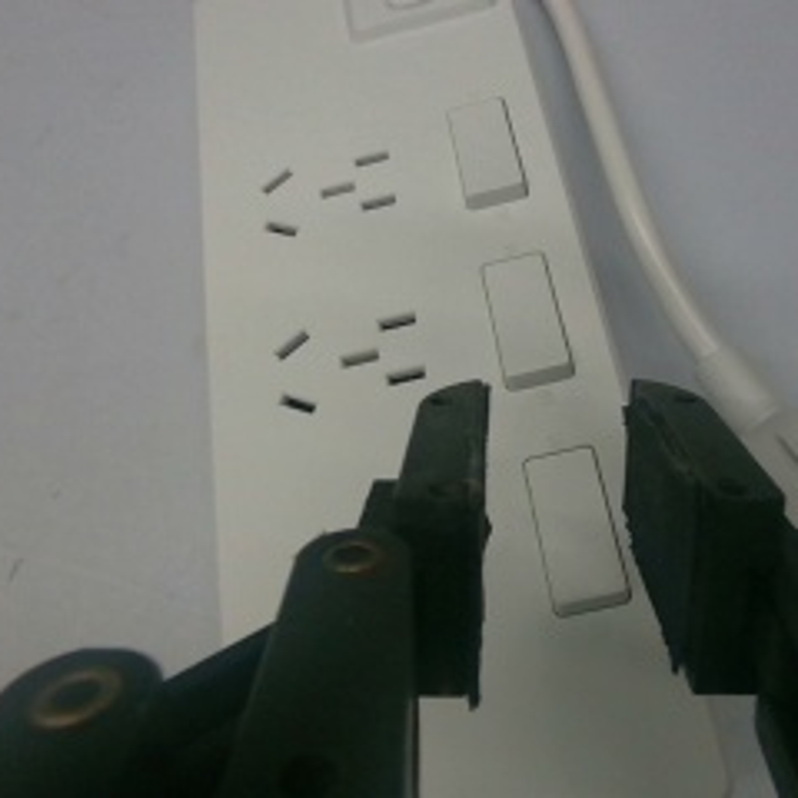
Looking at the rocker switch at 576,530, how wide is it in centimeters? Tell me briefly.

About 1.3 centimetres across.

how long is the rocker switch at 576,530 actually, not in the image
Give it in centimeters. Tell me briefly.

Roughly 2.9 centimetres.

